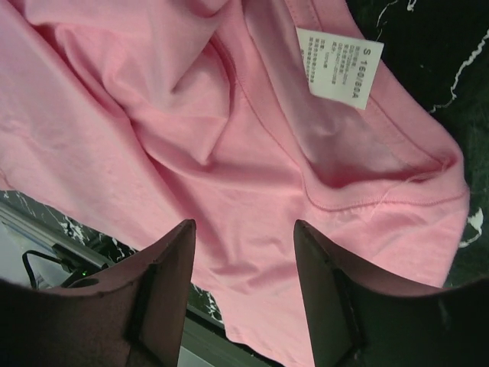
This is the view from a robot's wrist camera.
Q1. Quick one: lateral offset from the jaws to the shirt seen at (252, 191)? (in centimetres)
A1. right 0.6 cm

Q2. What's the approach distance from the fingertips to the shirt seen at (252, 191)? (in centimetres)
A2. 6.0 cm

